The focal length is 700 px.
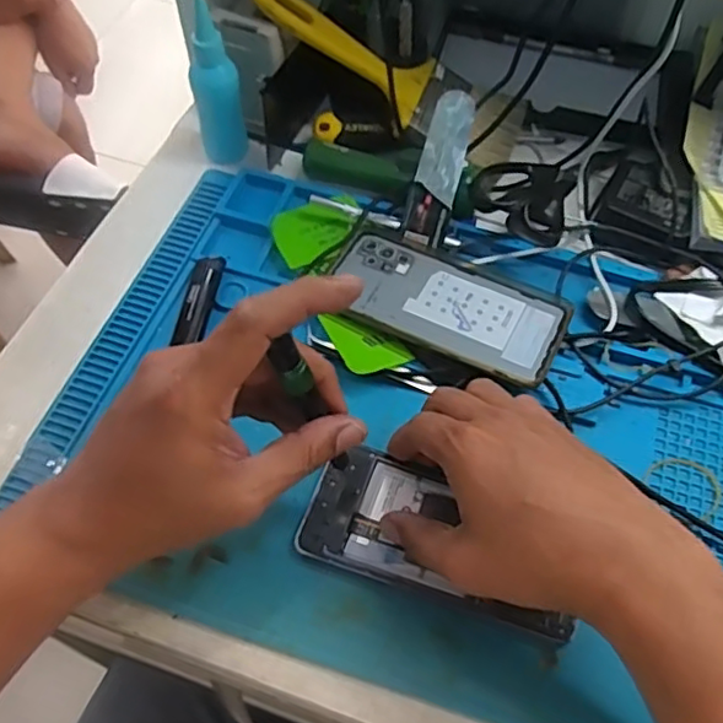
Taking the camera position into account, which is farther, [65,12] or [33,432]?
[65,12]

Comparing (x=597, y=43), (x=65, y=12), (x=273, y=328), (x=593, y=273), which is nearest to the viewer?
(x=273, y=328)

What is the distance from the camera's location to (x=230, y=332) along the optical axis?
287 millimetres

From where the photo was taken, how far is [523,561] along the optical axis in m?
0.298

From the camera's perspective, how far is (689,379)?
0.453 metres

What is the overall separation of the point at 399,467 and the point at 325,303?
14.9cm

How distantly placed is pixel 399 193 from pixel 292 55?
0.131 meters

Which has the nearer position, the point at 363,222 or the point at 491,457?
the point at 491,457

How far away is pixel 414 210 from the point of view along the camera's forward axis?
1.660 feet

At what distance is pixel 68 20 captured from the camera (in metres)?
0.935

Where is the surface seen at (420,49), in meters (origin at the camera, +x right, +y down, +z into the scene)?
(0.046, -0.244, 0.559)

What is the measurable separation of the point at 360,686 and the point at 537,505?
0.140m

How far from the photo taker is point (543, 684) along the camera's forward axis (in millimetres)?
354

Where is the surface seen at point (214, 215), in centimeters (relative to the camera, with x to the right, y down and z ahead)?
(-10.9, -10.8, 52.8)

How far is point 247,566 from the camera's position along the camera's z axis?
38.8cm

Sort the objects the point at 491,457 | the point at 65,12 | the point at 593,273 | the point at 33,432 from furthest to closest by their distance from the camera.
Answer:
the point at 65,12
the point at 593,273
the point at 33,432
the point at 491,457

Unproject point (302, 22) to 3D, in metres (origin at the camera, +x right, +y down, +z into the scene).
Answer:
(-0.042, -0.243, 0.516)

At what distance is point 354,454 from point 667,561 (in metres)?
0.187

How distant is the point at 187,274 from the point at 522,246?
240mm

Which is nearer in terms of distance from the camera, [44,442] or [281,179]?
[44,442]

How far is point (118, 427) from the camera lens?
12.03 inches

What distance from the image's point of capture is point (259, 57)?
52.9 cm

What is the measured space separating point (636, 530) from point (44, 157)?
839 millimetres
